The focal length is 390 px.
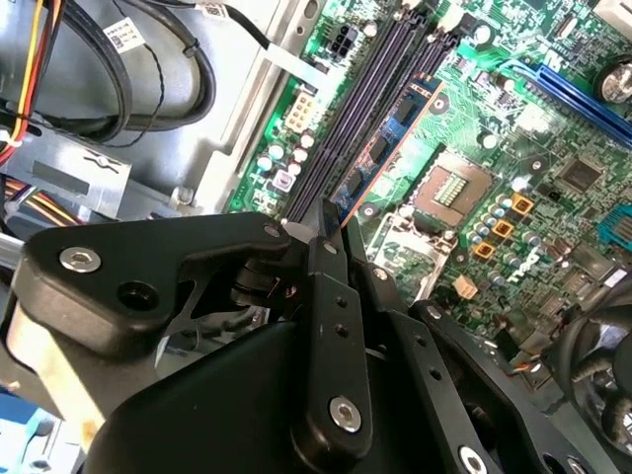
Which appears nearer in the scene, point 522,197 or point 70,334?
point 70,334

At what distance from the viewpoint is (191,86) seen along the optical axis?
226 mm

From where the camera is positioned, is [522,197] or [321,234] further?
[522,197]

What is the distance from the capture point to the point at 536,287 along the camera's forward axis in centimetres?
28.3

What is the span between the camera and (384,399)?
78mm

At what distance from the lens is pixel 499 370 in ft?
0.33

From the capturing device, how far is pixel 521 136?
0.23m

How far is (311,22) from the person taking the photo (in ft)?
0.68

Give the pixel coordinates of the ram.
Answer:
[394,123]

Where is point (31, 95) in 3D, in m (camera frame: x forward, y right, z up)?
(0.164, -0.121, 0.060)

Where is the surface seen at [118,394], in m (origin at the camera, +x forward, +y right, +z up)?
(0.061, -0.031, -0.025)

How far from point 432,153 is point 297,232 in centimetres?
13.7

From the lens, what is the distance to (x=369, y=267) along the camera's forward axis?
13.2 centimetres

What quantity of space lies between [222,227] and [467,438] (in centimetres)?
7.0

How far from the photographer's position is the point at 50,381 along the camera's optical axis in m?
0.07

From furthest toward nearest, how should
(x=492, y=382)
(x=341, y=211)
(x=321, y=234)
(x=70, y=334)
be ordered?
(x=341, y=211), (x=321, y=234), (x=492, y=382), (x=70, y=334)

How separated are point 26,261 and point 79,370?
2.0 cm

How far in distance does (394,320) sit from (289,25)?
179 mm
